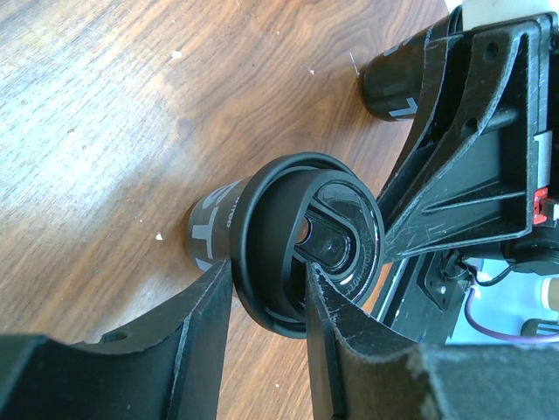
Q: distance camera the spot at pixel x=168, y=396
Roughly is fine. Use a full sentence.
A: The z-distance from the camera to the spot at pixel x=168, y=396 is 7 cm.
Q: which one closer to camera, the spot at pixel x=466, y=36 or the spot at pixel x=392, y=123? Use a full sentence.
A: Of the spot at pixel x=392, y=123 and the spot at pixel x=466, y=36, the one nearer the lens is the spot at pixel x=466, y=36.
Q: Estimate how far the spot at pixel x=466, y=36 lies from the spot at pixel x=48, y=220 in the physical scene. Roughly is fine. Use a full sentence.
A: Between the spot at pixel x=48, y=220 and the spot at pixel x=466, y=36, the distance is 23 cm.
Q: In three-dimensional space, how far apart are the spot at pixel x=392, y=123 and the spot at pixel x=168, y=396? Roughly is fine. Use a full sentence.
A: A string stretched from the spot at pixel x=392, y=123 to the spot at pixel x=168, y=396 would measure 35 cm.
